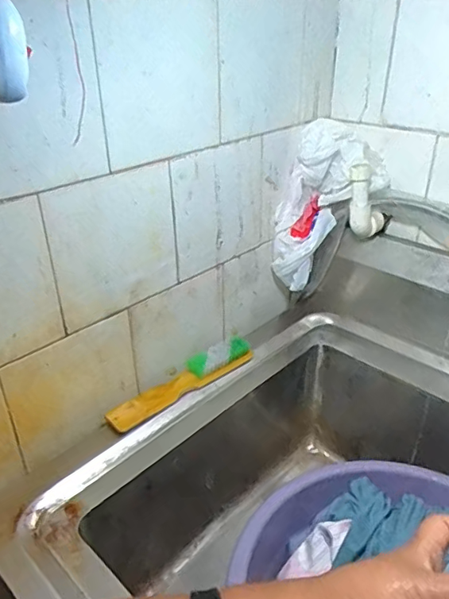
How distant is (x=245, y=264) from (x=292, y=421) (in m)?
0.249

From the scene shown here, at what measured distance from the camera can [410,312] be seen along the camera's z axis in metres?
0.683

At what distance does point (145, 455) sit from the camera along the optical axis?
53.1 centimetres

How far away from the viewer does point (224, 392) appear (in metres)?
0.611

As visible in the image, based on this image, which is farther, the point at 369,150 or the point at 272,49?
the point at 369,150

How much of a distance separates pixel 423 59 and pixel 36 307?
0.530 metres

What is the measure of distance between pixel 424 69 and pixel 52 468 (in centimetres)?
63.3

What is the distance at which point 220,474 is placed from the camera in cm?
63.8

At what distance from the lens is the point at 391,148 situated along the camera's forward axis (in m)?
0.664

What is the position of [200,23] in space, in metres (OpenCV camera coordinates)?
(-0.024, -0.277, 0.493)

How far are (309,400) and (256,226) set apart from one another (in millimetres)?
274

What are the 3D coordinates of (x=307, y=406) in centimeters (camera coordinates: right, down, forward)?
(12.3, 16.0, 74.8)

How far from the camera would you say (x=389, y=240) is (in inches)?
27.77

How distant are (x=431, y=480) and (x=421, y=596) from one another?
31.6 cm

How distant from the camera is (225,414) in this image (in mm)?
598

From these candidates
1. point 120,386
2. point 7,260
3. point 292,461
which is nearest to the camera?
point 7,260

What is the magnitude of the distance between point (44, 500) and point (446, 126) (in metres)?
0.615

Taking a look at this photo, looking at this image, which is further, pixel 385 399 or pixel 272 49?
pixel 385 399

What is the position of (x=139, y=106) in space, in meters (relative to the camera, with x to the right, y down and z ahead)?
(-0.083, -0.187, 0.476)

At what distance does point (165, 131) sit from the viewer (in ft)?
1.659

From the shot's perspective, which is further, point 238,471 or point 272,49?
point 238,471

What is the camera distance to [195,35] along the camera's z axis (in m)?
0.495

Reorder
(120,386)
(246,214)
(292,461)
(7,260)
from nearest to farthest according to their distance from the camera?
1. (7,260)
2. (120,386)
3. (246,214)
4. (292,461)
